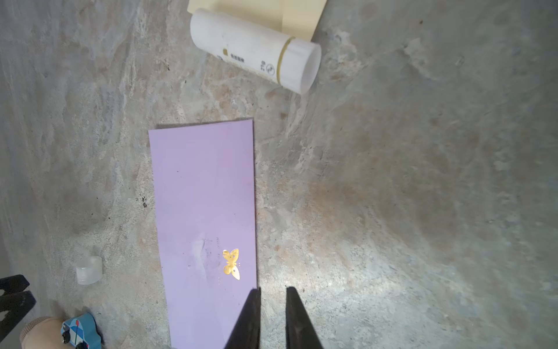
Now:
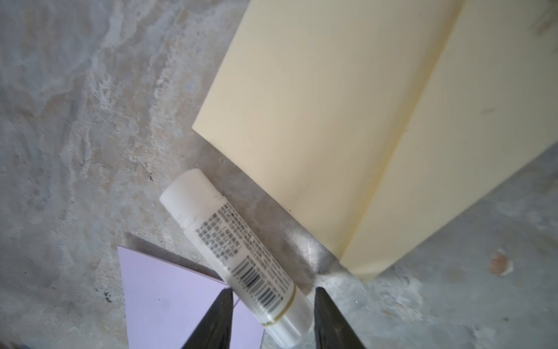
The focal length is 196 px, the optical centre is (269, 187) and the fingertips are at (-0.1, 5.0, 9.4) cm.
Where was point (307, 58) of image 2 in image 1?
out of view
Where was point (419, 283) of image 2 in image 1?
[347, 34]
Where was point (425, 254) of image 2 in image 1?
[342, 7]
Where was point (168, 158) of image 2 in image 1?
[177, 46]
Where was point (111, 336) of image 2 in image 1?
[147, 248]
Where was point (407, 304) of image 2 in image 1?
[347, 59]
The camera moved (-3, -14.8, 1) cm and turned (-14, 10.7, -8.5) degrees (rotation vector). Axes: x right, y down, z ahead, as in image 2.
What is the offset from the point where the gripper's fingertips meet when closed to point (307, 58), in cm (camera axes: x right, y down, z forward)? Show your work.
Match in image 1: out of view, so can't triangulate
Depth by eye ≈ 7.6 cm
Right of the camera ≈ 1.5 cm
Down from the camera ≈ -4.7 cm
From the fingertips = (right, down, depth) - fingertips = (1.5, -4.7, 7.6) - (-0.1, 5.0, 9.4) = (1.6, -9.7, -1.8) cm
Between the fingers? no
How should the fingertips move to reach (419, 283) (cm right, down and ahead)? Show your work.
Match in image 1: (347, 34)
Lens distortion: small
Without the rotation = (347, 34) rotated by (14, -10.7, 8.5) degrees = (350, -31)
Disparity in y = -31 - 283 = -314 px
Pixels from centre = -31 - 187 = -218 px
Depth = (focal length × move down - pixels from centre × move ahead) / disparity = (196 × (-14.8) - (-218) × 1) / (-314) = (-2900.8 - (-218)) / (-314) = -2682.8 / (-314) = 8.5 cm
Right of the camera ≈ 6.6 cm
Down from the camera ≈ 3.9 cm
From the fingertips = (right, down, depth) - fingertips = (6.6, 3.9, 8.5) - (-0.1, 5.0, 9.4) = (6.7, -1.1, -0.9) cm
Between the fingers? no
